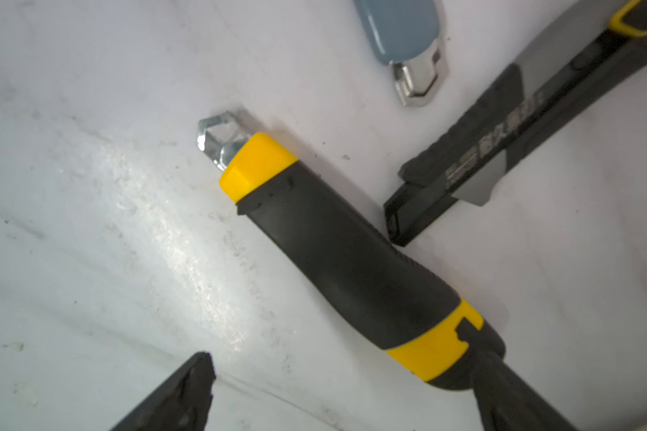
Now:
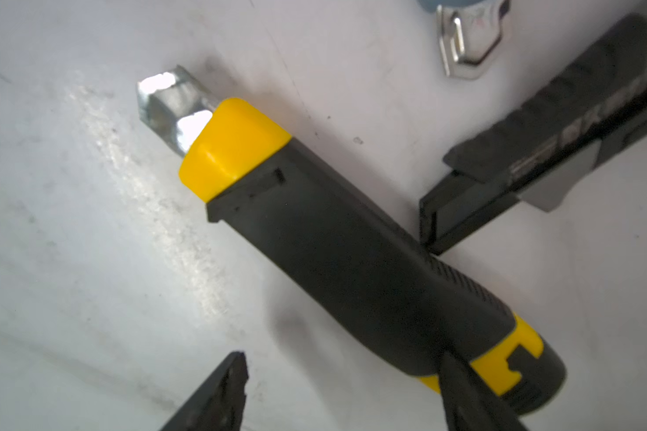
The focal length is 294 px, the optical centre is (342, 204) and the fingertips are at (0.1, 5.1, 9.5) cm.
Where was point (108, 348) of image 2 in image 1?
[171, 332]
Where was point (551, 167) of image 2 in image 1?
[474, 173]
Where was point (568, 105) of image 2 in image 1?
[475, 128]
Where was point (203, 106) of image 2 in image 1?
[240, 137]
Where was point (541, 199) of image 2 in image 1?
[473, 197]
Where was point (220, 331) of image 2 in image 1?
[255, 313]
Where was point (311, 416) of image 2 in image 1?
[331, 385]
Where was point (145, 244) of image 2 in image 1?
[198, 247]
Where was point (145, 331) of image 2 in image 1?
[199, 316]
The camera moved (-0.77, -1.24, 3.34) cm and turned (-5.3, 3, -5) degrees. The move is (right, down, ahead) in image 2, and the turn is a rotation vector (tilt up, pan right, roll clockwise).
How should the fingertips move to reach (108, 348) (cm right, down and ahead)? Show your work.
Same point in image 1: (171, 332)
Lens distortion: small
Without the rotation = (171, 332) rotated by (5.3, -3, 5) degrees = (146, 289)
Disparity in y = 289 - 348 = -59 px
Pixels from centre = 289 - 204 = 85 px
Depth = (focal length × move down - pixels from centre × move ahead) / disparity = (294 × (-1.24) - 85 × 3.34) / (-59) = (-364.56 - 283.9) / (-59) = -648.46 / (-59) = 11.0 cm
Right of the camera ≈ -8.8 cm
Down from the camera ≈ 5.0 cm
From the fingertips = (right, down, depth) - fingertips = (-8.8, 5.0, 11.0) - (0.1, 5.1, 9.5) = (-8.9, -0.1, 1.5) cm
Between the fingers? no
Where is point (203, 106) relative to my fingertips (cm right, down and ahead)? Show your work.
Same point in image 1: (240, 137)
Lens distortion: small
Without the rotation = (240, 137) rotated by (5.3, -3, 5) degrees = (227, 96)
Disparity in x = 227 - 203 = 24 px
Pixels from centre = 227 - 342 = -115 px
Depth = (focal length × move right - pixels from centre × move ahead) / disparity = (294 × (-0.77) - (-115) × 3.34) / 24 = (-226.38 - (-384.1)) / 24 = 157.72 / 24 = 6.6 cm
Right of the camera ≈ -3.1 cm
Down from the camera ≈ -2.0 cm
From the fingertips = (right, down, depth) - fingertips = (-3.1, -2.0, 6.6) - (0.1, 5.1, 9.5) = (-3.2, -7.1, -2.9) cm
Between the fingers? no
